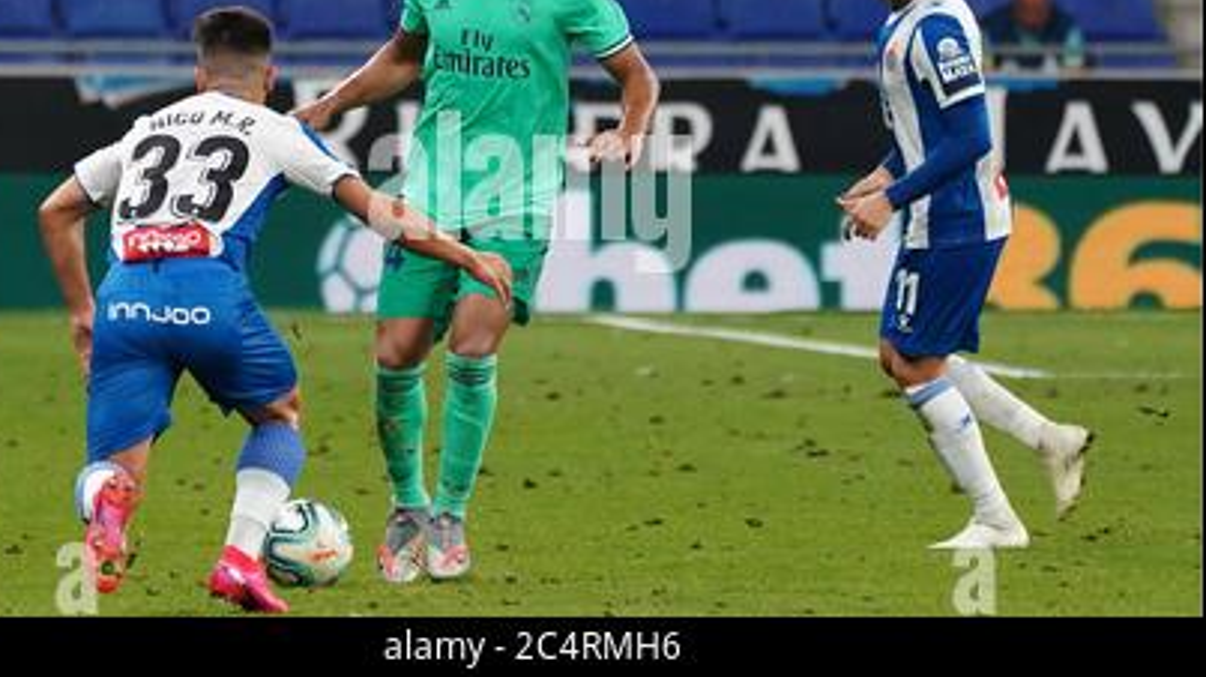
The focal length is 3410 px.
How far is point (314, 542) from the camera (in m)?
10.008
